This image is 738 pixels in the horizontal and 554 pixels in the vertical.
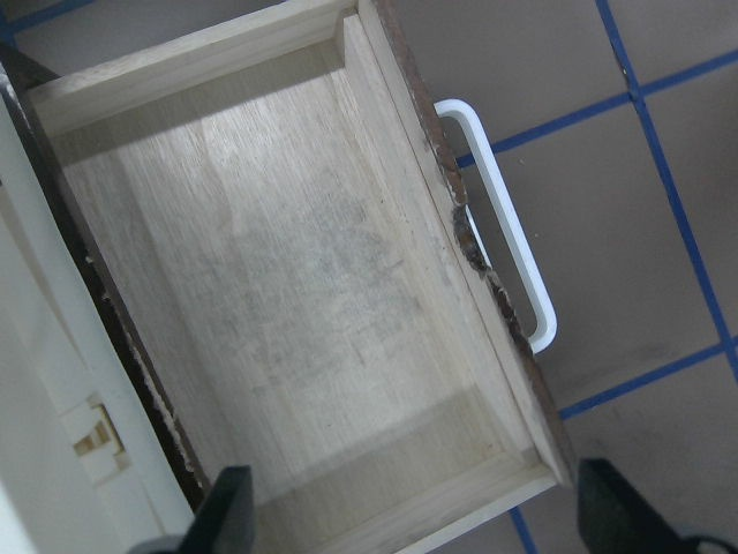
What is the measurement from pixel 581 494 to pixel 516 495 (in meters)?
0.197

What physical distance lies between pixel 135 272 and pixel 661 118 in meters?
0.447

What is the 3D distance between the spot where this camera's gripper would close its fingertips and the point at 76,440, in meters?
0.135

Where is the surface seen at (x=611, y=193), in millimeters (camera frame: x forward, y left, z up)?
(472, -209, 71)

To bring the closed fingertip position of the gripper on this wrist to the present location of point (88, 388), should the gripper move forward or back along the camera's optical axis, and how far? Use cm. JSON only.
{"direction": "forward", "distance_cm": 6.2}

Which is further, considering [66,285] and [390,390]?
[390,390]

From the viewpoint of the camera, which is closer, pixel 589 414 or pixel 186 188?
pixel 186 188

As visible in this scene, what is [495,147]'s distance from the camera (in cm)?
46.4

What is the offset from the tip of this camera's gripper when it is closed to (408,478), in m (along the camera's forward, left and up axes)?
(0.199, -0.011, -0.078)

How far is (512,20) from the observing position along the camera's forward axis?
457mm

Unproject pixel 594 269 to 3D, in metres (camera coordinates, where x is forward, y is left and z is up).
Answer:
(0.475, -0.195, 0.004)

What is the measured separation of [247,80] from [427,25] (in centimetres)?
19.2

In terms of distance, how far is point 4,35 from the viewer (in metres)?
0.437

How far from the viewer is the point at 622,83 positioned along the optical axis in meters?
0.467

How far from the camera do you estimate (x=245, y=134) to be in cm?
34.0

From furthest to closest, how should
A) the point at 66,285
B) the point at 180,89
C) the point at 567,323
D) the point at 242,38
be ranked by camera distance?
the point at 567,323, the point at 180,89, the point at 242,38, the point at 66,285

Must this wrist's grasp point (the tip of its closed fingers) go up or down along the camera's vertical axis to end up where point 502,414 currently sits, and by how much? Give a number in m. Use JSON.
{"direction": "down", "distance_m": 0.031}

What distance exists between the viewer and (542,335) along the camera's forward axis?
338 mm

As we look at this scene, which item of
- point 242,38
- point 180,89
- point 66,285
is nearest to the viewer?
point 66,285

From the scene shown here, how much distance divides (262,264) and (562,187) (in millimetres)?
278

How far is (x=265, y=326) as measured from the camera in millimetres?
342

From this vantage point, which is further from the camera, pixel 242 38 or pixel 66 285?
pixel 242 38

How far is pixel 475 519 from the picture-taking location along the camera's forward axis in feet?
1.044

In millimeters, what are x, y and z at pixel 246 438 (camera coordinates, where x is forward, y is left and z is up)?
(342, 83, -106)

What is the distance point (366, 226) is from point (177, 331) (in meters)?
0.138

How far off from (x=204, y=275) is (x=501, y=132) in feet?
0.919

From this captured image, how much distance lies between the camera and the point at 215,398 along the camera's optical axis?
340mm
